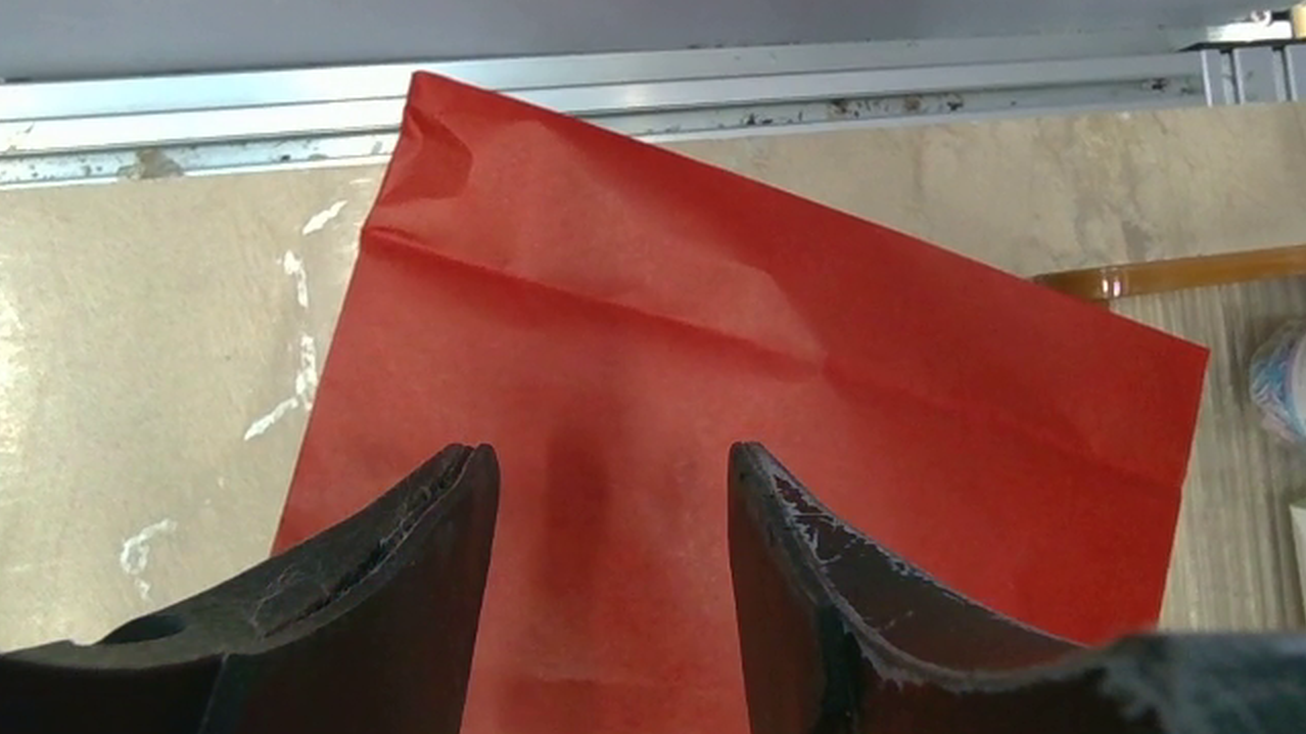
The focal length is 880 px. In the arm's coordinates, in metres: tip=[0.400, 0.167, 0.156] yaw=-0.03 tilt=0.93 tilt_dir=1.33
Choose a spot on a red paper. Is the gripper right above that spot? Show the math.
Red paper: at (618, 311)
Spot straight below the gripper: (551, 433)
Gap right in the image ≈ 0.015 m
Gap up in the image ≈ 0.028 m
Image right, in the arm's axes = (cos(yaw), sin(yaw)) = (cos(-0.03), sin(-0.03)) = (1.000, -0.030)
Image up, in the arm's axes = (-sin(yaw), cos(yaw)) = (0.030, 1.000)
Move = gap right × image right + gap up × image up = 0.015 × (1.000, -0.030) + 0.028 × (0.030, 1.000) = (0.016, 0.028) m
Goal = tip + move = (0.400, 0.167) + (0.016, 0.028) = (0.416, 0.195) m
Distance to move = √(0.016² + 0.028²) = 0.032 m
Lined up (within 0.02 m)? 0.032 ≥ 0.02, so no
